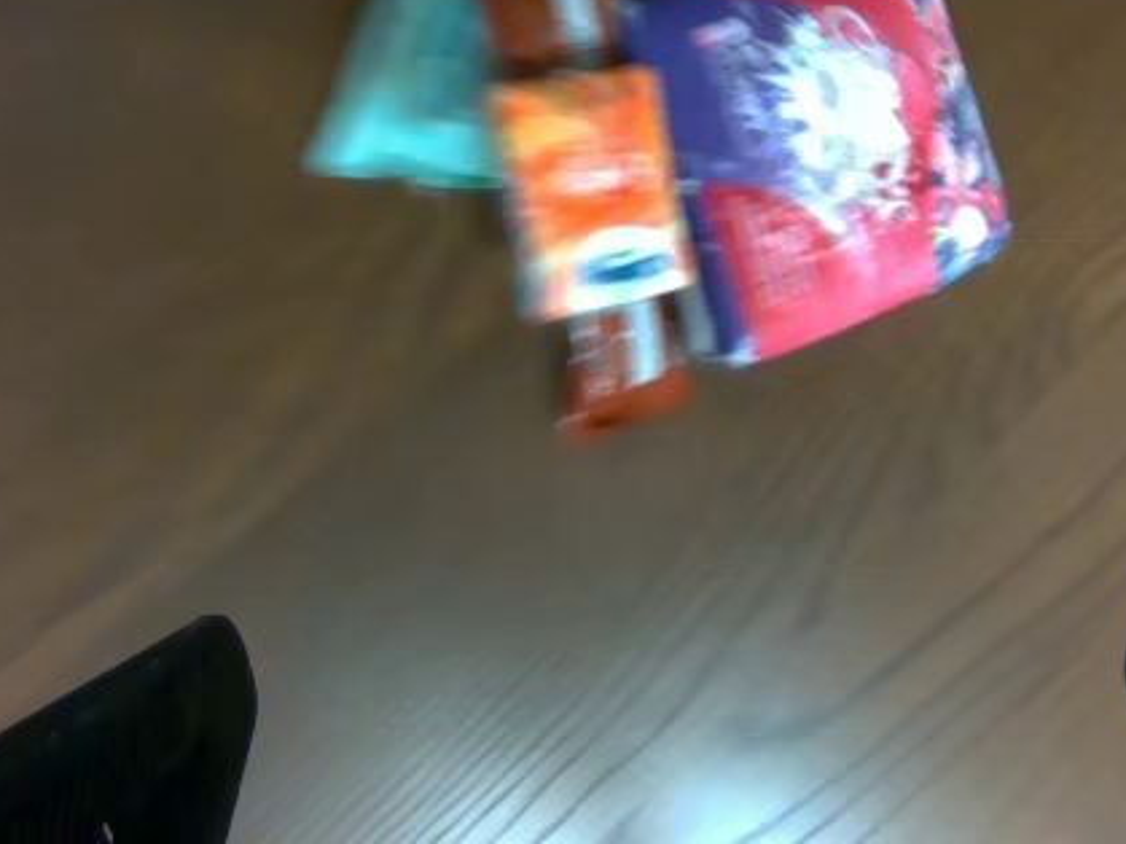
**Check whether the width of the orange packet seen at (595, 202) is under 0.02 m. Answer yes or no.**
no

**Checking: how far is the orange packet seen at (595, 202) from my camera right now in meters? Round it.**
~0.28 m

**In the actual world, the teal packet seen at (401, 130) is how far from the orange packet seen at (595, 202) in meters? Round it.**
~0.08 m

